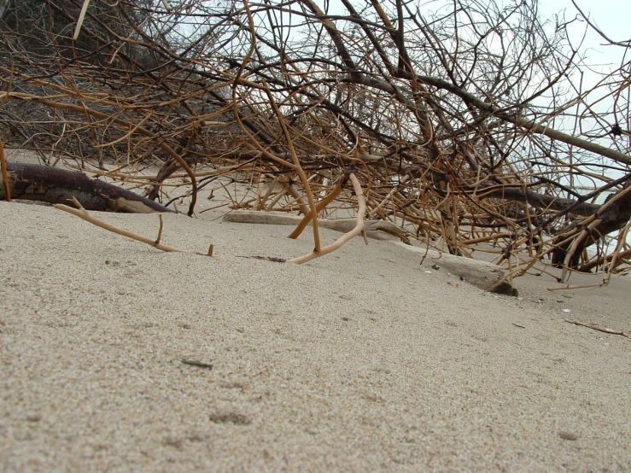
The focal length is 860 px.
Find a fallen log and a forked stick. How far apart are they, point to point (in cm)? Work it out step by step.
Fallen log: pixel (466, 269), depth ≈ 381.4 cm
Forked stick: pixel (113, 228), depth ≈ 271.8 cm
Gap in the image plane ≈ 132.1 cm
Depth gap = 381.4 − 271.8 = 109.6 cm
Total distance = √(gap in the image plane² + depth gap²) = √(132.1² + 109.6²) = 171.6 cm
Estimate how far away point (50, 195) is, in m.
3.831
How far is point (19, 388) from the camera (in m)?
1.987
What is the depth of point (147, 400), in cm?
202.9
